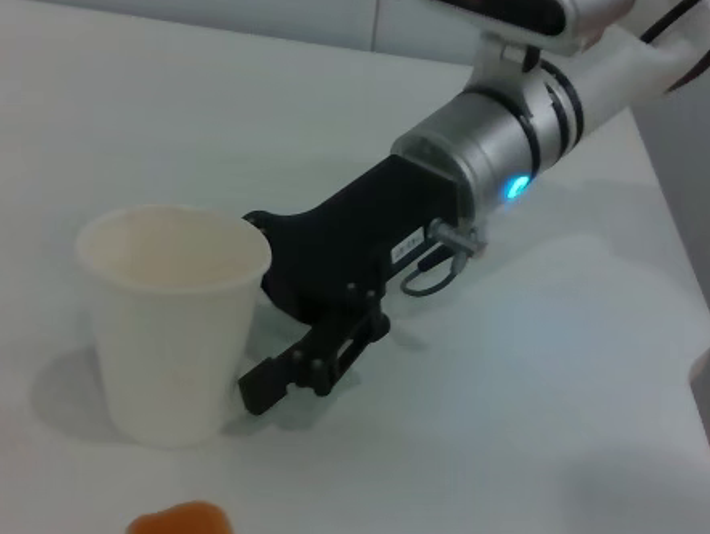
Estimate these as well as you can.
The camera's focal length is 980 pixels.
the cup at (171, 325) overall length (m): 0.099
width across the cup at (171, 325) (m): 0.061
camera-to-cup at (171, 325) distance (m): 0.370
